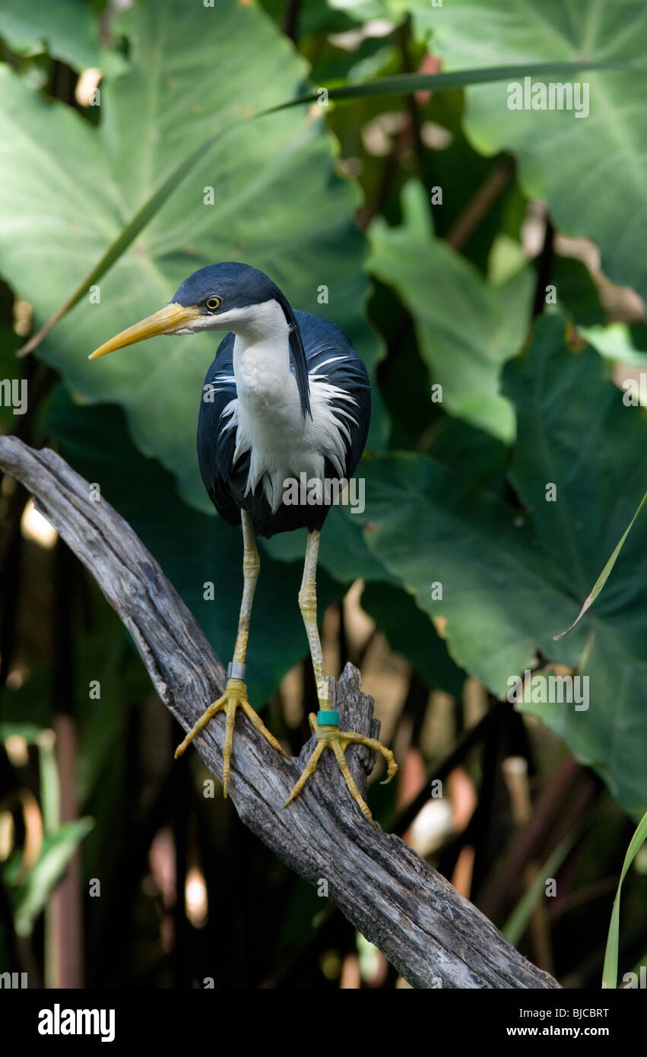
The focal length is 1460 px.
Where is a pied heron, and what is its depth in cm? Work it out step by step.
Pixel: (267, 449)
Edges: (246, 268), (301, 788)
Span in the image = √((301 − 246)² + (788 − 268)²) = 523 px
Physical span ≈ 33.6 cm
Distance from the camera = focal length × physical span / span in the image = 1460 × 33.6 / 523 = 93.8 cm
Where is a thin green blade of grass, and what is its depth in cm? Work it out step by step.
Pixel: (313, 96)
Edges: (17, 354), (626, 67)
Span in the image = √((626 − 17)² + (354 − 67)²) = 673 px
Physical span ≈ 45.0 cm
Distance from the camera = focal length × physical span / span in the image = 1460 × 45.0 / 673 = 97.6 cm
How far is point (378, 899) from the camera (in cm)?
103.3
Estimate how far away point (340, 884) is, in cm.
103.8
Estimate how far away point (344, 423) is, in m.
0.95
